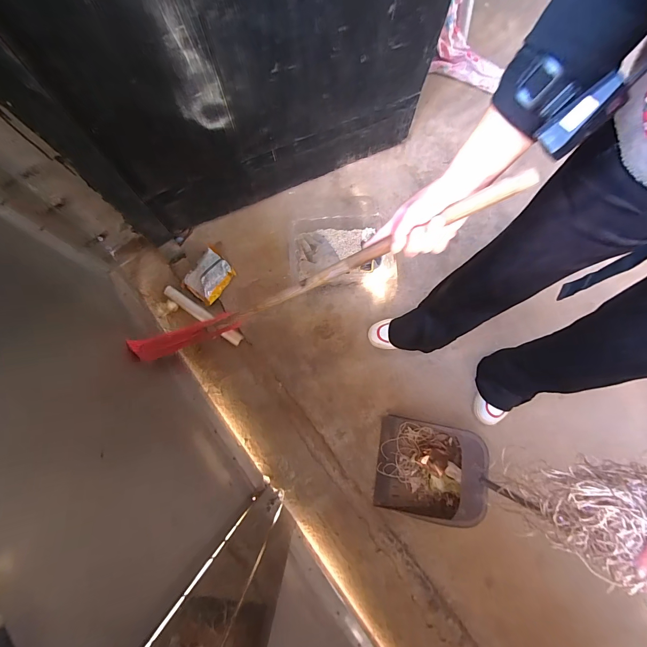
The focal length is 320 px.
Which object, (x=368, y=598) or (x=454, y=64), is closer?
(x=368, y=598)

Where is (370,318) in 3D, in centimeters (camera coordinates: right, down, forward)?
(16.2, -1.6, 110.8)

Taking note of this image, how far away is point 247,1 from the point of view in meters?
0.635

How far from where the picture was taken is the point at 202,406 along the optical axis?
0.943 meters

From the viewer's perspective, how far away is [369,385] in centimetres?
103.8

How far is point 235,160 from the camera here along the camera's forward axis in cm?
96.5

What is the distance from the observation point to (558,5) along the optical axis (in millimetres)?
295

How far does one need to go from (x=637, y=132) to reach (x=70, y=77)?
0.899 meters

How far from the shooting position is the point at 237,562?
2.838 ft

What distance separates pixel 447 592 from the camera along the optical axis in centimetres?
89.0

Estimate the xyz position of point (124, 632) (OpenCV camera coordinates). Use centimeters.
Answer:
(-39.8, 61.8, 64.5)

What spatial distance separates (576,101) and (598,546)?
584mm

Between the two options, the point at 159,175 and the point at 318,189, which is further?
the point at 318,189

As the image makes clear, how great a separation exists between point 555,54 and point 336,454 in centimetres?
95.9

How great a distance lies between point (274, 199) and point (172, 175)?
0.369 m

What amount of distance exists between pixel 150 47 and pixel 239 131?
0.890 ft

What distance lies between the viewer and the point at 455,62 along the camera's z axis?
1.317 m

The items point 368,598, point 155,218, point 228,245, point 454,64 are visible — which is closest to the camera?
point 368,598

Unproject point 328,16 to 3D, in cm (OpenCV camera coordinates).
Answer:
(1.0, -68.6, 72.2)

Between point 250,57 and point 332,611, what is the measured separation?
1.342 meters

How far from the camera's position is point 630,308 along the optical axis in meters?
0.502

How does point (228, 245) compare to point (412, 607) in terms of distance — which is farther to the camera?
point (228, 245)

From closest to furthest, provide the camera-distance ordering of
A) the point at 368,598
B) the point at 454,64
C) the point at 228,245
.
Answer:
the point at 368,598, the point at 228,245, the point at 454,64
